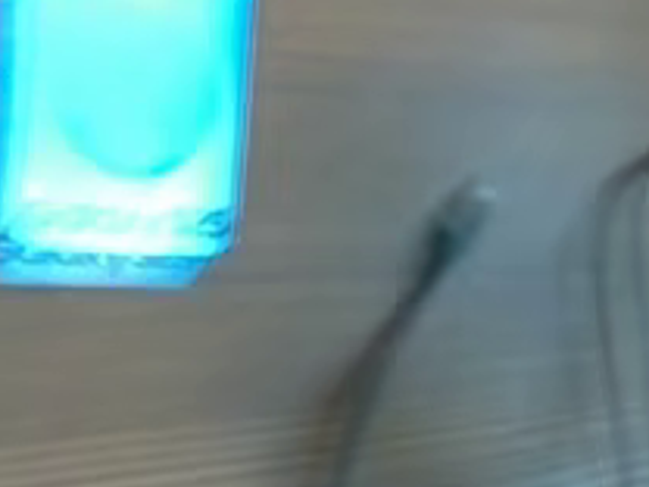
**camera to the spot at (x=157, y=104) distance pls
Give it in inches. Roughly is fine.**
13 inches

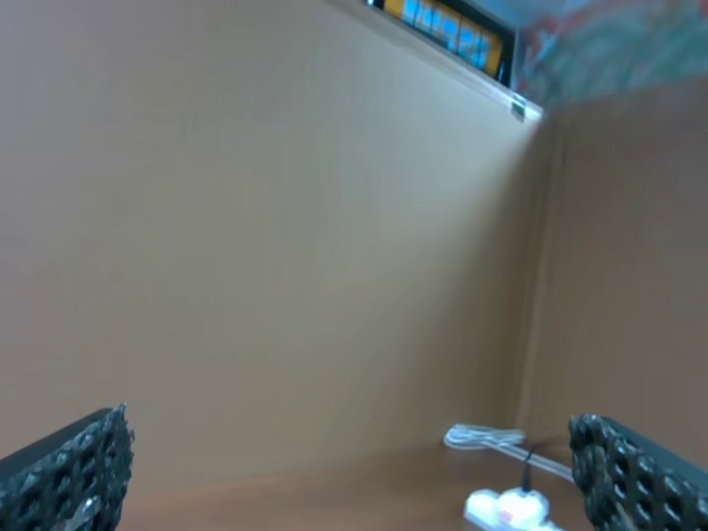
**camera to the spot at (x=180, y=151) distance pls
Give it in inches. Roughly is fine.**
25 inches

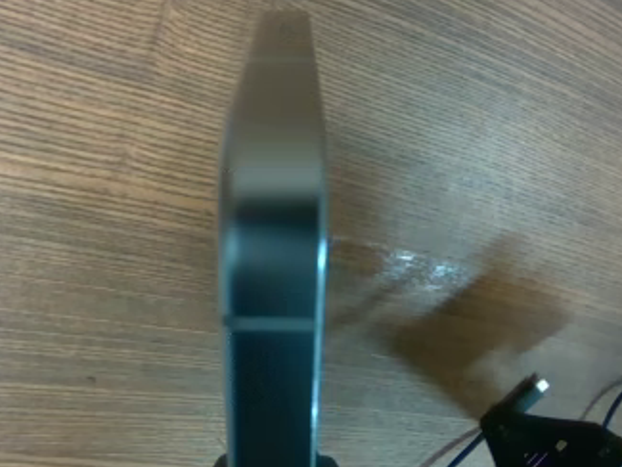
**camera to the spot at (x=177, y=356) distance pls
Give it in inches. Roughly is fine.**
11 inches

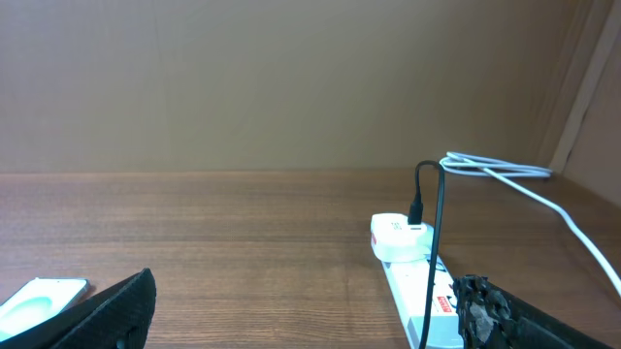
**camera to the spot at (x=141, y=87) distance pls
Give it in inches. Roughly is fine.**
23 inches

